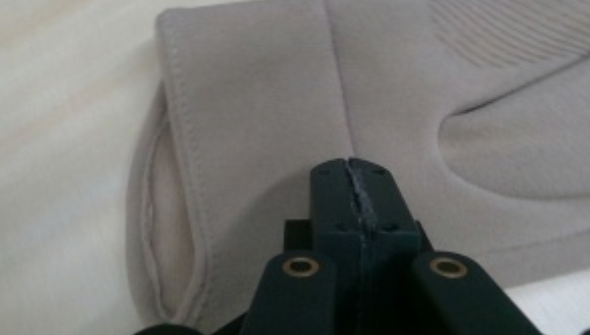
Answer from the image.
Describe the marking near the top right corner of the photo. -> There is a patch of thin, roughly parallel dark lines.
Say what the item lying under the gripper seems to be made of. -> It seems to be made of soft fabric.
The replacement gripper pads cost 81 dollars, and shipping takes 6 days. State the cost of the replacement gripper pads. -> The replacement gripper pads cost 81 dollars.
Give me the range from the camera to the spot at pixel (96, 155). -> about 11.9 cm
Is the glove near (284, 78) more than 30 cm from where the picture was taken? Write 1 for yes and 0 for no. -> 0
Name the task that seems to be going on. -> Handling a piece of cloth or clothing
